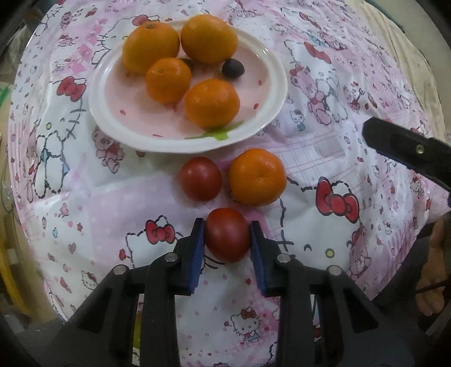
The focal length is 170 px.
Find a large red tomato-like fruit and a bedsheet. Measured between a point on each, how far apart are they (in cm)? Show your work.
Large red tomato-like fruit: pixel (226, 232), depth ≈ 10.4 cm
Bedsheet: pixel (91, 198), depth ≈ 11.2 cm
Gap in the image plane ≈ 11.3 cm
Depth gap = 11.2 − 10.4 = 0.8 cm
Distance = √(gap in the image plane² + depth gap²) = √(11.3² + 0.8²) = 11.3 cm
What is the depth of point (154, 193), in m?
0.127
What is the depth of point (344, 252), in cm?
12.6
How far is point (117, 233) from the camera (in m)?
0.112
